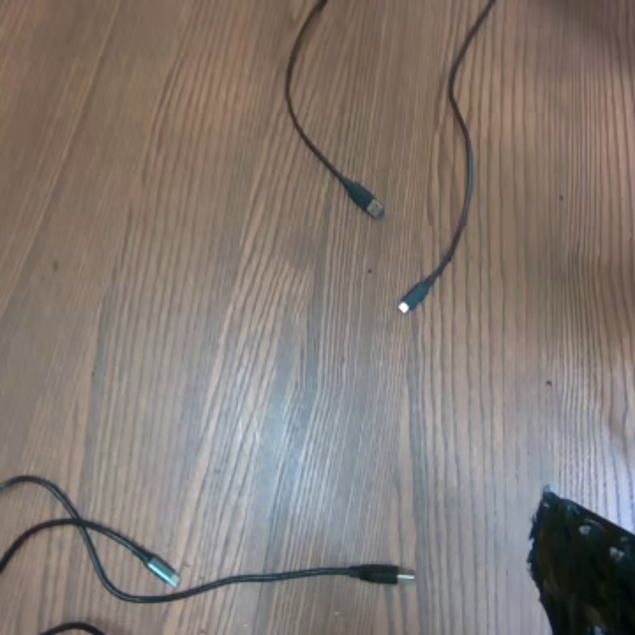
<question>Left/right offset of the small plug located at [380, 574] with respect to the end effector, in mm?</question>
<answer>right by 89</answer>
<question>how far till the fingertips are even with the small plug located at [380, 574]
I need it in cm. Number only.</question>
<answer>23.3</answer>
